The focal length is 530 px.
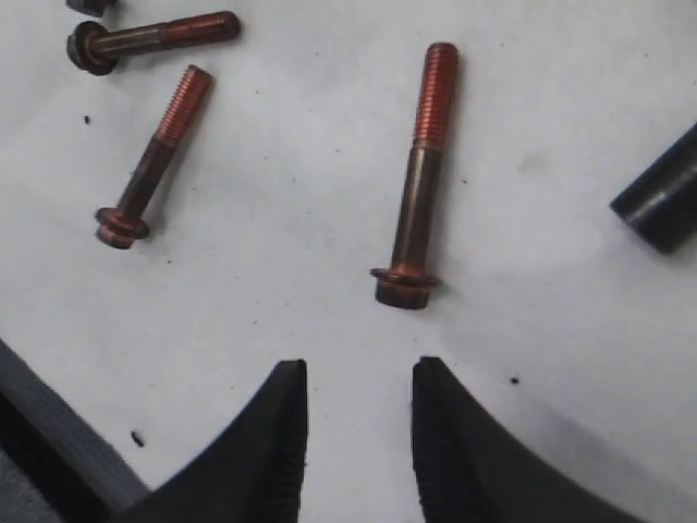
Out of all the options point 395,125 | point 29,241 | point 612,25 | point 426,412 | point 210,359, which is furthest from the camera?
point 29,241

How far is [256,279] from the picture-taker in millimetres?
186

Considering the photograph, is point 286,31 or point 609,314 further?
point 286,31

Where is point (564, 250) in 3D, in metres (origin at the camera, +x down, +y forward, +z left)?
(0.004, 0.141, -0.055)

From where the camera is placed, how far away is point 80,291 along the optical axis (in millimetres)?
227

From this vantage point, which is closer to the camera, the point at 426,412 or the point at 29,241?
the point at 426,412

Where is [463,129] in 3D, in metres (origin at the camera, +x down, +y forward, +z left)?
(-0.030, 0.151, -0.031)

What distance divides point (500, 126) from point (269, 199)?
79 millimetres

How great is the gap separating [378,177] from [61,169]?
148 millimetres

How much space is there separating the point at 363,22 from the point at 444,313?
91mm

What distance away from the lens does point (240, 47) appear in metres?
0.185

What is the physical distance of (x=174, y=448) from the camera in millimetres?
206

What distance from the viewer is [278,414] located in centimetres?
8.7

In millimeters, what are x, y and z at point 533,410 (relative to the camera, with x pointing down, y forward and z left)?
(47, 147, -49)

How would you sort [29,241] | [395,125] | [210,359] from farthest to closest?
1. [29,241]
2. [210,359]
3. [395,125]

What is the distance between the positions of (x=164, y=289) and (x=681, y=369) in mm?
170

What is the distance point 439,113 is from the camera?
14.6 centimetres

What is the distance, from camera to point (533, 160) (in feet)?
0.471

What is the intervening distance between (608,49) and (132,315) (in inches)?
7.40

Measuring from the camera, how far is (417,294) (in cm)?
14.7

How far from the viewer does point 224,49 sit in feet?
0.616

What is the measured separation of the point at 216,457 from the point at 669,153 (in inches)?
4.44
